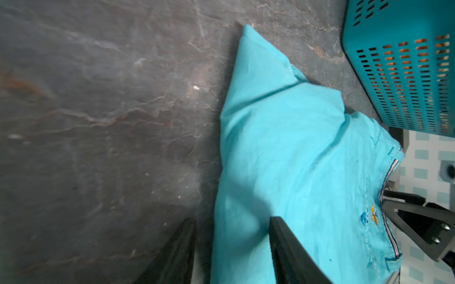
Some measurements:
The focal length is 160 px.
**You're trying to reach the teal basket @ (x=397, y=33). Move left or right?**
Right, no doubt.

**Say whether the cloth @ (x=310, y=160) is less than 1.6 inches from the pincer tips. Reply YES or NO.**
NO.

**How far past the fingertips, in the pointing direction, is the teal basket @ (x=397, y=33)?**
6 inches from the fingertips.

